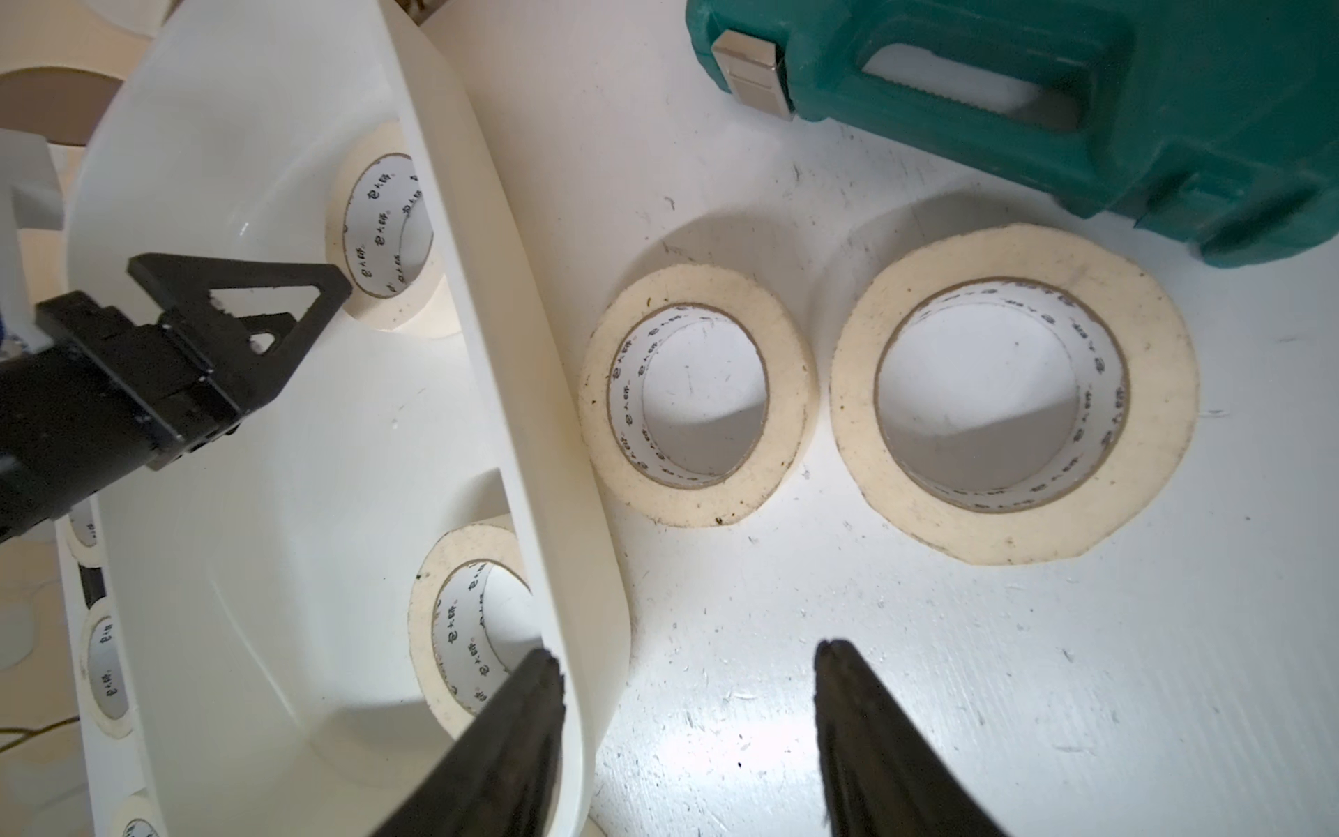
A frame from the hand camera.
- Pushed sideways the short way to the frame's border, which border does the teal tool case near x=1201, y=146 hit, left or right?
- right
- Which side edge of the image, left or right, would the teal tool case near x=1201, y=146 reach if pushed sideways along the longest route out?
- left
